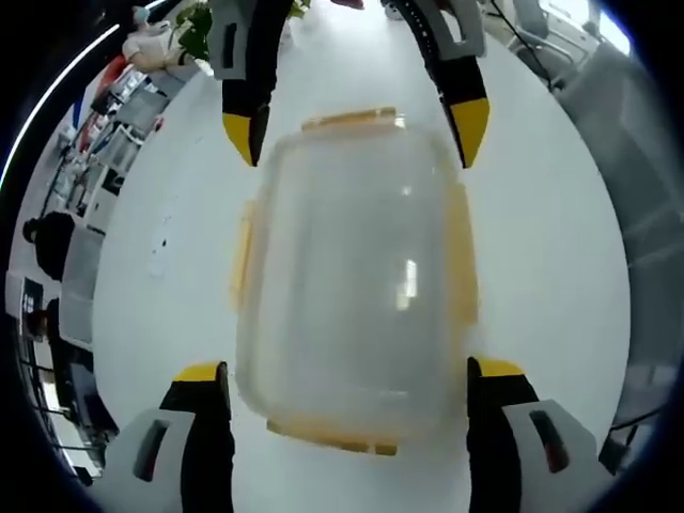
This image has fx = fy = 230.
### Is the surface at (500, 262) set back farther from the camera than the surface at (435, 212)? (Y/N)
N

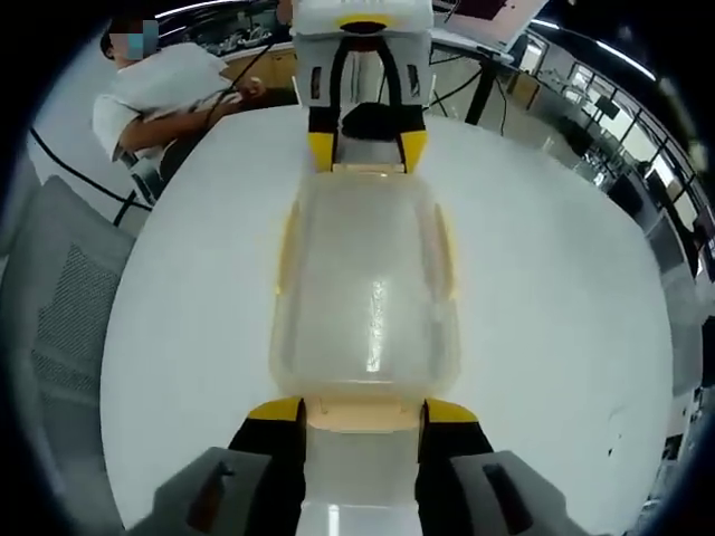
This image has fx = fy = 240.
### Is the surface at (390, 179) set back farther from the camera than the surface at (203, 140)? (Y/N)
N

